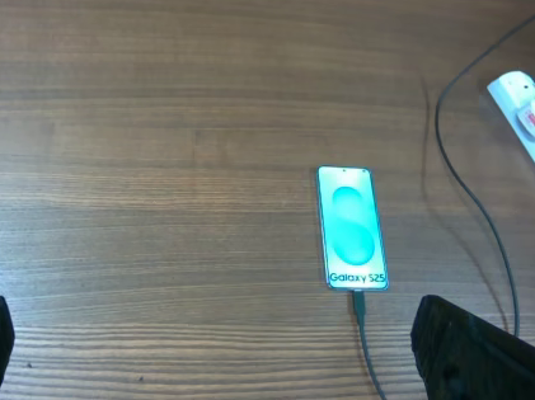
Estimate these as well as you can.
How far does the phone @ (348,213) extend at its longest? Round it. Reply in plain English.
It measures roughly 0.14 m.
Quick one: depth of the phone @ (348,213)? Round it. Reply in plain English.
The camera is 0.48 m from the phone @ (348,213).
